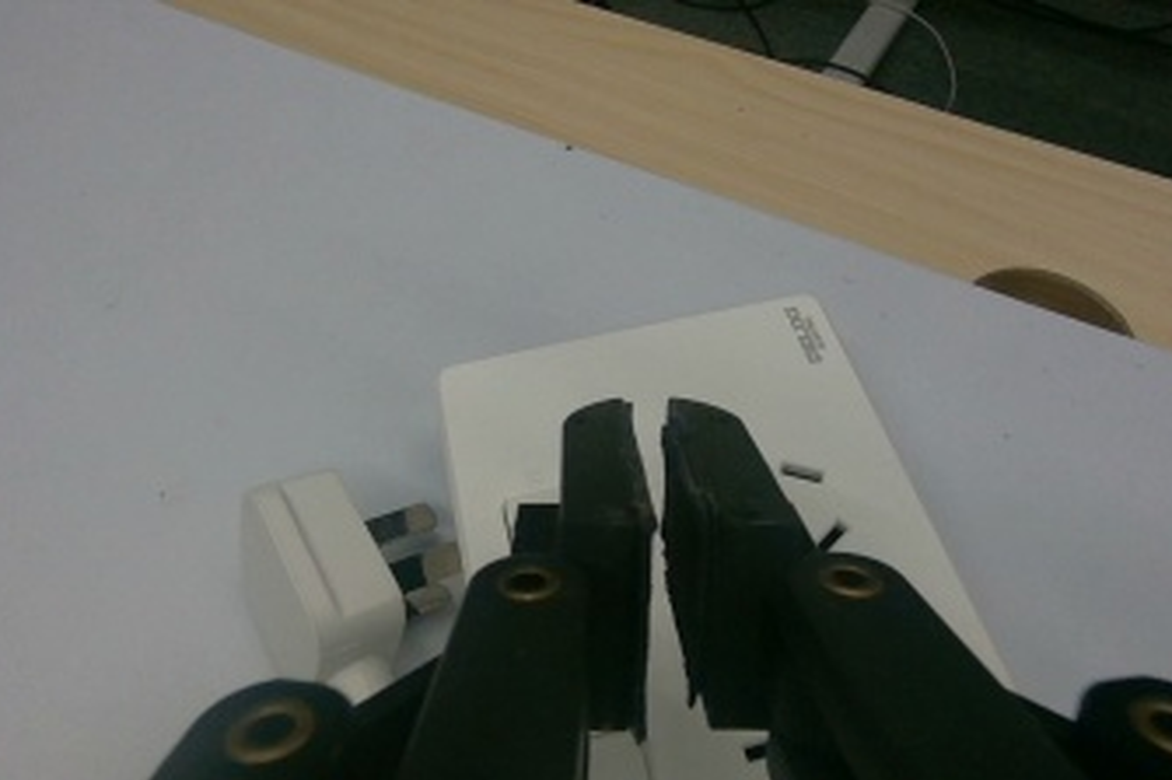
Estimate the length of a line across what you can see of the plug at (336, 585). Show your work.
Real size ~ 3.6 cm
Endpoints: (241, 552), (423, 615)
Size in the image = sqrt((423 - 241)**2 + (615 - 552)**2) = 193 px
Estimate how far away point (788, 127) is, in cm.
26.2
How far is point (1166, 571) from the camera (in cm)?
15.7
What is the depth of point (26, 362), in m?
0.192
